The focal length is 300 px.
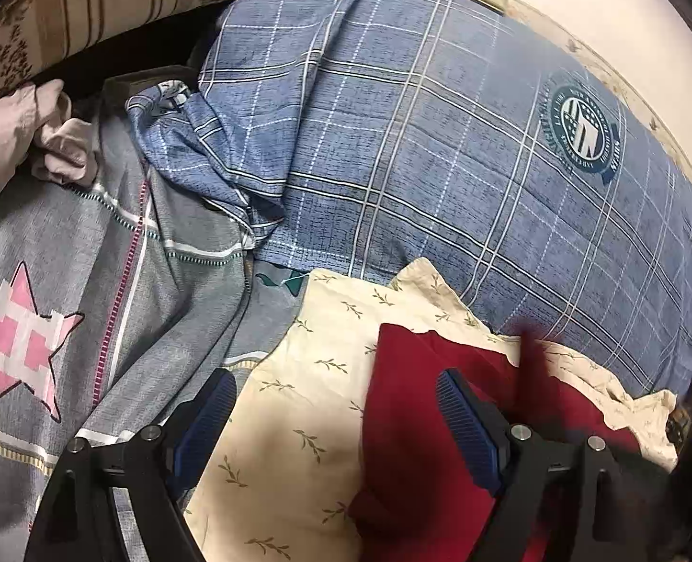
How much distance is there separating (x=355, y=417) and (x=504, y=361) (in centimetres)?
19.4

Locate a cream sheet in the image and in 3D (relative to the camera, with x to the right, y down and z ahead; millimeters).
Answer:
[293, 438], at (-34, 102, 171)

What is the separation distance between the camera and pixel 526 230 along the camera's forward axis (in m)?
0.302

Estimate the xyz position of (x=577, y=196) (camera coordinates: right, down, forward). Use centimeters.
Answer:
(30.1, -11.3, 28.5)

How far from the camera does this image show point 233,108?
0.287 m

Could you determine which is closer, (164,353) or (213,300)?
(164,353)

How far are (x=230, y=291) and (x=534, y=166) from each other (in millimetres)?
365

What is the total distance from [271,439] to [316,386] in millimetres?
55

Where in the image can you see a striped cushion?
(87, 12)

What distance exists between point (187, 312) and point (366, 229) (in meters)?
0.205

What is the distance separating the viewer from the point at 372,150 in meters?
0.297

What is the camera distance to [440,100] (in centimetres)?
28.0

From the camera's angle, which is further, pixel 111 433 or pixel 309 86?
pixel 309 86

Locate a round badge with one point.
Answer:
(582,127)

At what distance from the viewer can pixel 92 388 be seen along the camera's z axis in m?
0.135

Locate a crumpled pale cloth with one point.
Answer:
(39, 137)

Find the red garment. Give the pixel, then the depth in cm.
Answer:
[412, 409], 17.9 cm

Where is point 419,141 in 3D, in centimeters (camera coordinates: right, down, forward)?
(8.1, -15.3, 29.2)

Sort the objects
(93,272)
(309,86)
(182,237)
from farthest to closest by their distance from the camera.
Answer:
1. (309,86)
2. (182,237)
3. (93,272)

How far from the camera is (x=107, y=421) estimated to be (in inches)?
5.01

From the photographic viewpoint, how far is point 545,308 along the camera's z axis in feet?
1.051

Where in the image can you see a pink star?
[17, 332]

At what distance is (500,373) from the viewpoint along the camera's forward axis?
26.5 cm
